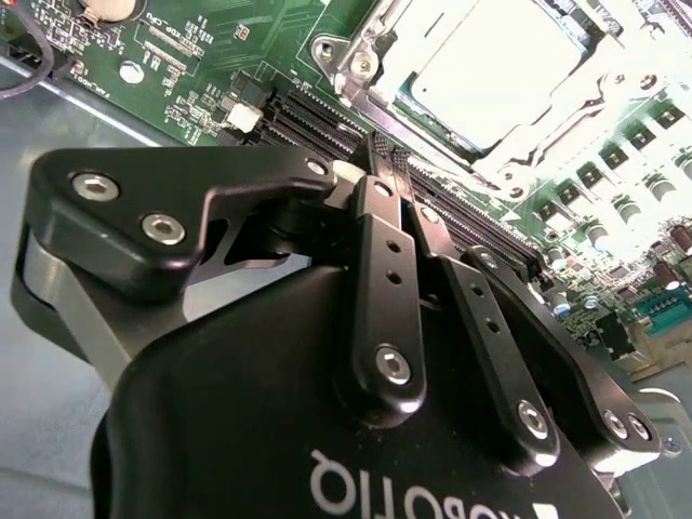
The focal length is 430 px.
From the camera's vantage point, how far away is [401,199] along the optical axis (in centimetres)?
13.4

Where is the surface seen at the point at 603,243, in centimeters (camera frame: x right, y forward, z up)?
(11.1, 18.1, 0.6)

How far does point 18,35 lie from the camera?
0.464 feet

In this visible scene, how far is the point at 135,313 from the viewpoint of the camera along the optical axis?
0.072 m

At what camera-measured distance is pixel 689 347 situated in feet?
0.654

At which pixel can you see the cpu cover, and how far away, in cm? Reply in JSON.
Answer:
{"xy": [366, 52], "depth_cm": 13.7}

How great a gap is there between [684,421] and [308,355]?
0.199 m

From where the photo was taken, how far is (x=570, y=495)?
0.252ft

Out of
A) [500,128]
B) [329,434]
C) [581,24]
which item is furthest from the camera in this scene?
[500,128]

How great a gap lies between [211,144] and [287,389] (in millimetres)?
130

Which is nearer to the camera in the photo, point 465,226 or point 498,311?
point 498,311

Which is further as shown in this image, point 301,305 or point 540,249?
point 540,249

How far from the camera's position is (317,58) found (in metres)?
0.144

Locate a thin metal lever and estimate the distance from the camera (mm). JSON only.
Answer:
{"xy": [562, 128], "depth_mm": 151}

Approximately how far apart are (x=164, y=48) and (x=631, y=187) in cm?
18.5

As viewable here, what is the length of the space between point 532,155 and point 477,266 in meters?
0.063

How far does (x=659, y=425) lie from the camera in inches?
7.16

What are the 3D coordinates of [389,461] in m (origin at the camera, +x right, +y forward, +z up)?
(0.007, 0.065, -0.031)

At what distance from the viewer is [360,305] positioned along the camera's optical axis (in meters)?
0.080
